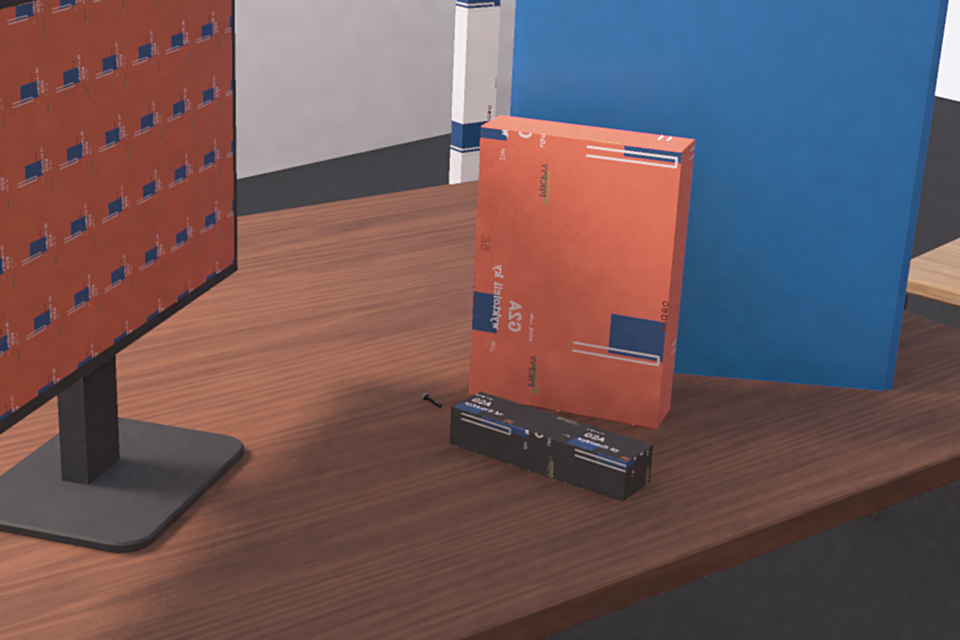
Operator: Hey, which is nearer the camera, the spot at pixel (817, 629) or the spot at pixel (766, 55)?
Robot: the spot at pixel (766, 55)
Operator: Is the spot at pixel (82, 361) at a shallower depth than the spot at pixel (677, 406)? Answer yes or no.
Robot: yes
Operator: So how far away from us is the box seen at (579, 267) in this picture? [meters]
Robot: 1.46m
